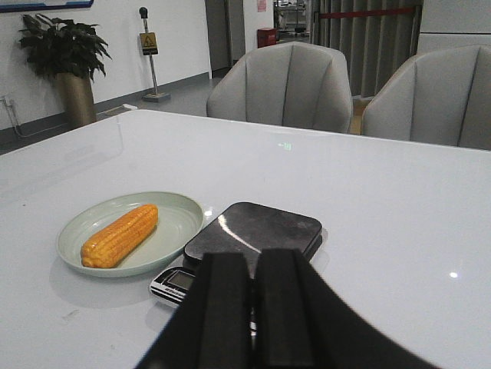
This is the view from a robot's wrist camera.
**If only the left half of the picture were blacked out, would the corn be mostly blacked out too?**
Yes.

**If the corn were pushed directly toward the centre of the photo, which way would it move in the image, right or left?**
Right.

